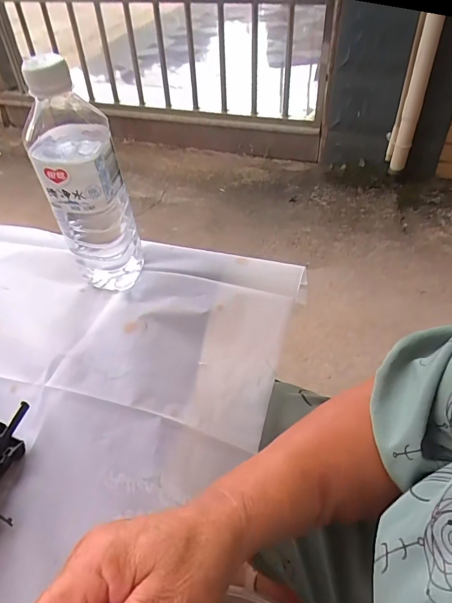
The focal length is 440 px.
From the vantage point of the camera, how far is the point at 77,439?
12.85 inches

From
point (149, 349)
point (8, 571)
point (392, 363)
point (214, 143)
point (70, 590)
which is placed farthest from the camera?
point (214, 143)

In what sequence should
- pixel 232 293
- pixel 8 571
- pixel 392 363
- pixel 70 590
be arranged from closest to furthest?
1. pixel 70 590
2. pixel 8 571
3. pixel 392 363
4. pixel 232 293

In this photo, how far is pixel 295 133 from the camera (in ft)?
5.284

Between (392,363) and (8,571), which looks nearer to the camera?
(8,571)

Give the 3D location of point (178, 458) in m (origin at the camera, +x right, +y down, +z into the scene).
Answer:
(-0.034, 0.114, 0.318)

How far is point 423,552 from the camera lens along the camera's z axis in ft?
0.747

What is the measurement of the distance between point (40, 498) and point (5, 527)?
26 mm

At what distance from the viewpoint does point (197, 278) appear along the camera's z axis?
0.445m

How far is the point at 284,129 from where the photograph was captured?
1.609 metres

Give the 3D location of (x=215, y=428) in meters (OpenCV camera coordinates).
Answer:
(-0.008, 0.100, 0.342)

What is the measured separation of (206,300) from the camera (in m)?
0.421

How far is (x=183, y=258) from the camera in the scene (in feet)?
1.527

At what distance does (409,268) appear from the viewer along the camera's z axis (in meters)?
1.228

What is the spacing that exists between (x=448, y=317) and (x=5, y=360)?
1062 millimetres

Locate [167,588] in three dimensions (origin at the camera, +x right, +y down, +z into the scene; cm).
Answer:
(-2.7, 13.2, 20.1)

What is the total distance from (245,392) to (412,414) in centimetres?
13.8

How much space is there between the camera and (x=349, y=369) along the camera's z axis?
3.209ft

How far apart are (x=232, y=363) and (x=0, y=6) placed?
2278 millimetres

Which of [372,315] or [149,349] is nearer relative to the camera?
[149,349]

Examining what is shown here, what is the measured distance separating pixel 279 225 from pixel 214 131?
22.42 inches

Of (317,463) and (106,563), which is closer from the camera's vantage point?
(106,563)

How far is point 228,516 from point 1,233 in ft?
1.388
